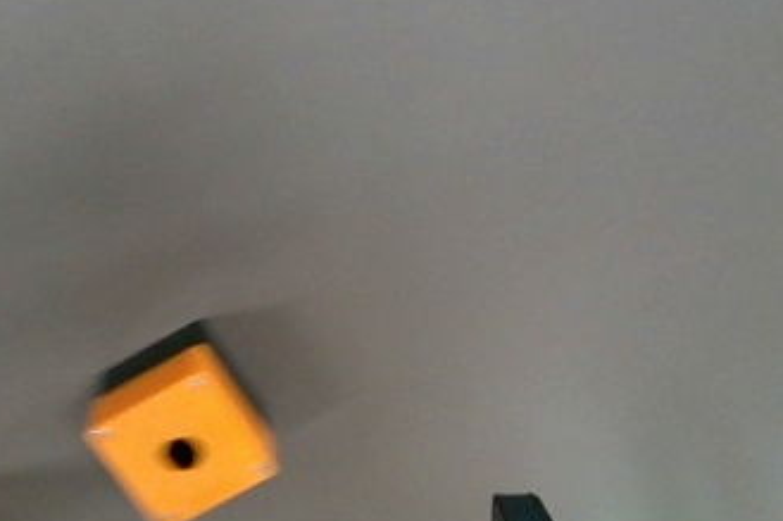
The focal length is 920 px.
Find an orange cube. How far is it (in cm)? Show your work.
Location: (184, 434)
Opposite edges: (137, 370), (222, 502)
Size in pixels = √((222 − 137)² + (502 − 370)²) = 157 px
Actual size ≈ 8.7 cm
Distance from the camera = focal length × actual size / size in pixels = 920 × 8.7 / 157 = 51.0 cm
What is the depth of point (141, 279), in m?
0.532
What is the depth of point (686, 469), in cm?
60.5
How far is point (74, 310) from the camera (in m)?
0.535
